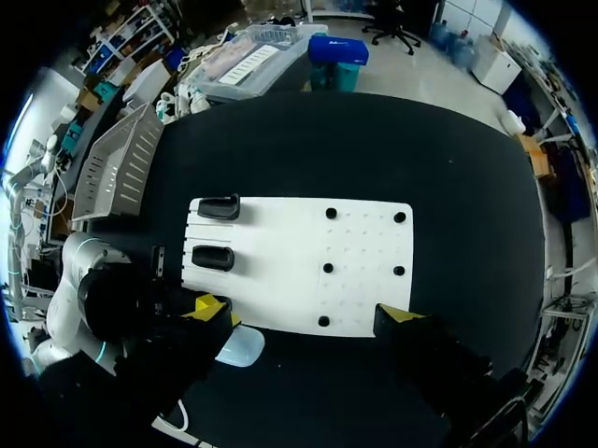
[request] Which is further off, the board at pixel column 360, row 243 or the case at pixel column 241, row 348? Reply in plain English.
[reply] Depth comparison of the board at pixel column 360, row 243 and the case at pixel column 241, row 348: the farther is the board.
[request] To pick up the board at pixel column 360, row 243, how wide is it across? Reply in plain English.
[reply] From the image, the width of the board at pixel column 360, row 243 is estimated at 16.0 cm.
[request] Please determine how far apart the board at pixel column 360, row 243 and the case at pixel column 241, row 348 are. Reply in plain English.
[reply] distance from the board at pixel column 360, row 243 to the case at pixel column 241, row 348 is roughly 16.0 cm
